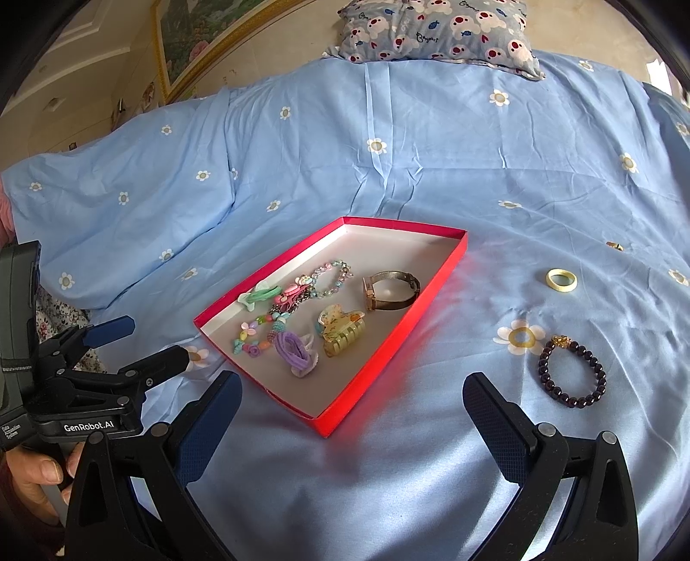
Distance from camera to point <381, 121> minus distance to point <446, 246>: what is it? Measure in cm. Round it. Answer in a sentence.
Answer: With point <446, 246> set to zero depth, point <381, 121> sits at 20 cm.
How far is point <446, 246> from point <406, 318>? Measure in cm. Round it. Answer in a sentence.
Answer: Point <446, 246> and point <406, 318> sit about 17 cm from each other.
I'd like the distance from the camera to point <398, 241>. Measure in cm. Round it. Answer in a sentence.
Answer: Point <398, 241> is at a depth of 37 cm.
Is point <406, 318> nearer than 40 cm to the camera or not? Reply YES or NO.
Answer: YES
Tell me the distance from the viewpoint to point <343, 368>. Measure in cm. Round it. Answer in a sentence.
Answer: The depth at point <343, 368> is 21 cm.
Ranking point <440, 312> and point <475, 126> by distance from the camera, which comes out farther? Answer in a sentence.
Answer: Of point <440, 312> and point <475, 126>, the more distant from the viewpoint is point <475, 126>.
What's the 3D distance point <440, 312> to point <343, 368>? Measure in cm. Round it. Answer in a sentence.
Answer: The vector from point <440, 312> to point <343, 368> has a length of 10 cm.
